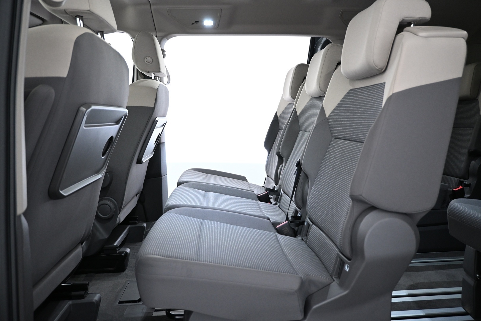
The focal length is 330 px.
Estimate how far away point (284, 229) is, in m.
1.190
